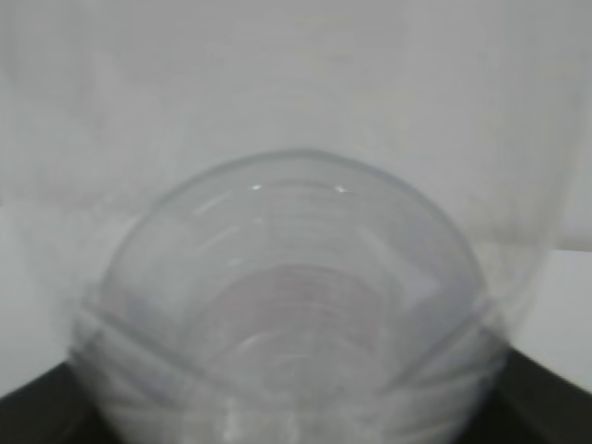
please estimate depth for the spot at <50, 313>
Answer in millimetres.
250mm from the camera.
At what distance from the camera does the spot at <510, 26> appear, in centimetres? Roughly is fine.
24cm, roughly.
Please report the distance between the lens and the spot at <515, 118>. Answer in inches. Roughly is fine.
11in from the camera.
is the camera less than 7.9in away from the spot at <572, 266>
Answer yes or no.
No
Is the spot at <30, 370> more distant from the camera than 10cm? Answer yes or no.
Yes
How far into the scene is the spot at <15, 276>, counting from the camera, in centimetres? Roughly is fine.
27cm from the camera.
